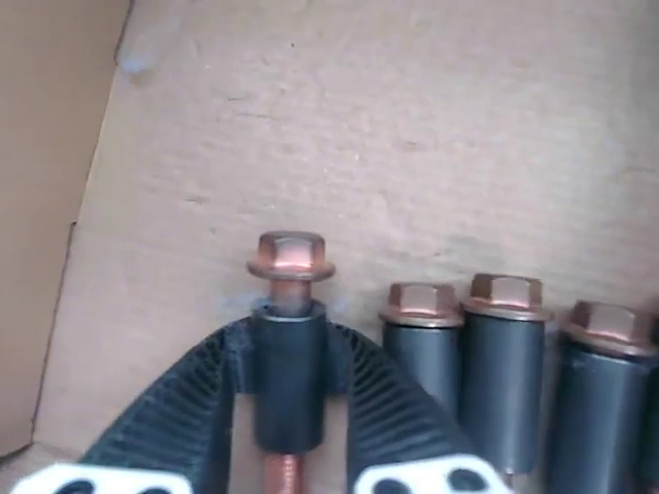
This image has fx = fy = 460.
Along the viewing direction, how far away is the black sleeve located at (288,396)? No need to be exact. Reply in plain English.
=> Looks like 108 millimetres.
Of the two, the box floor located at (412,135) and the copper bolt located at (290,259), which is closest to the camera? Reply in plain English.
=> The copper bolt.
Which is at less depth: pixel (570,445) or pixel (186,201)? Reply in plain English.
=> Pretty sure it's pixel (570,445).
